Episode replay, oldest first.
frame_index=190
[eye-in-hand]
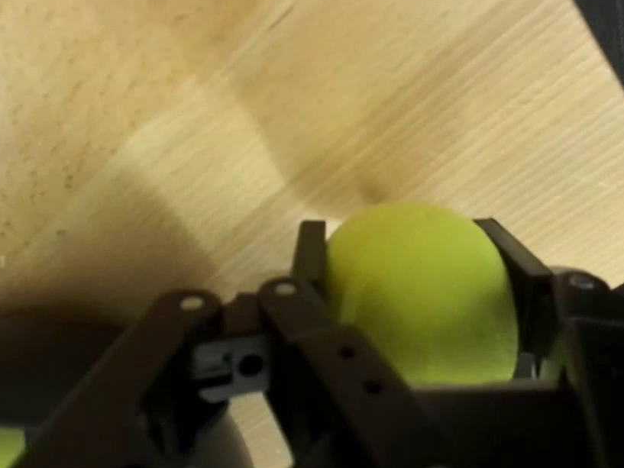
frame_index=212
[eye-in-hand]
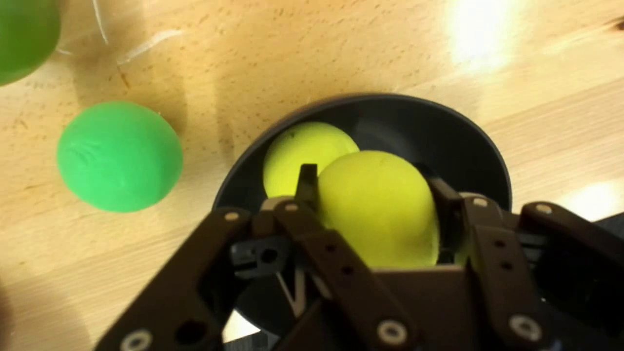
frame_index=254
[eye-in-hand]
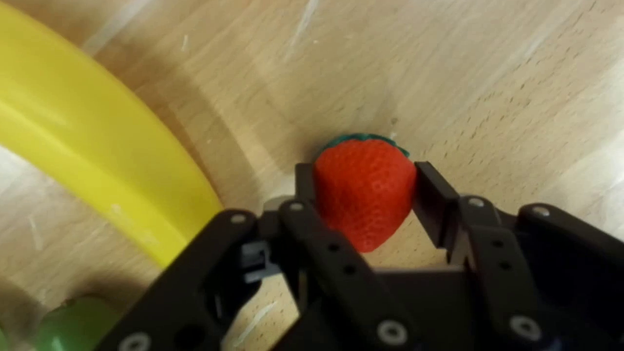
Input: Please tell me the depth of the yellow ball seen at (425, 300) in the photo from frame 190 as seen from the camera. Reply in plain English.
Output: Relative to the camera, the yellow ball seen at (425, 300) in the photo from frame 190 sits at a depth of 131 millimeters.
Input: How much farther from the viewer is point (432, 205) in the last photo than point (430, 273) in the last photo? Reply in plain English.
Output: Subtracting the depth of point (430, 273) in the last photo from that of point (432, 205) in the last photo gives 49 millimeters.
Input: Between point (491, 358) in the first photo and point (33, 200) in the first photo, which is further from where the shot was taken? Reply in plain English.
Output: From the camera's viewpoint, the farther of point (33, 200) in the first photo and point (491, 358) in the first photo is point (33, 200) in the first photo.
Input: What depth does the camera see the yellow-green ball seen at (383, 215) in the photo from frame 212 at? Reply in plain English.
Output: The yellow-green ball seen at (383, 215) in the photo from frame 212 appears at a camera distance of 134 millimeters.
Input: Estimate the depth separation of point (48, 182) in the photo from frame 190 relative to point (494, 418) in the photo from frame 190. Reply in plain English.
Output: The range offset of point (48, 182) in the photo from frame 190 beyond point (494, 418) in the photo from frame 190 is 95 millimeters.
